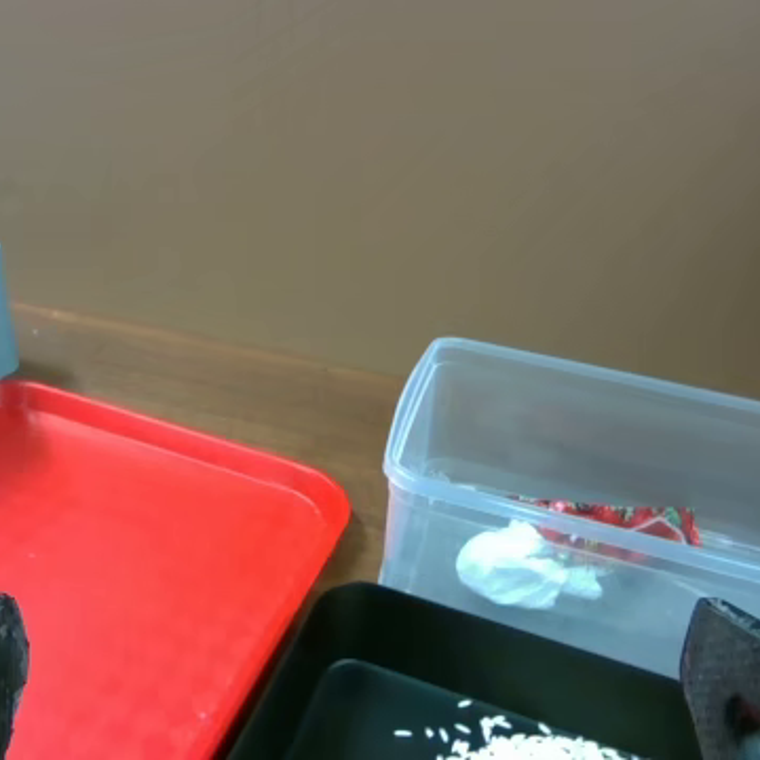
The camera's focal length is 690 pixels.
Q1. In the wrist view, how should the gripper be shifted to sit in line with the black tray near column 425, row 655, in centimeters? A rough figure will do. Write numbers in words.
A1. three centimetres right, eighteen centimetres down

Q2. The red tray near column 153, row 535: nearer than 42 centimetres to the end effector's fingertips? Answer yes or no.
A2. yes

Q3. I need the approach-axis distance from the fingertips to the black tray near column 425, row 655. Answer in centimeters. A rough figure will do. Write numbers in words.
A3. seventeen centimetres

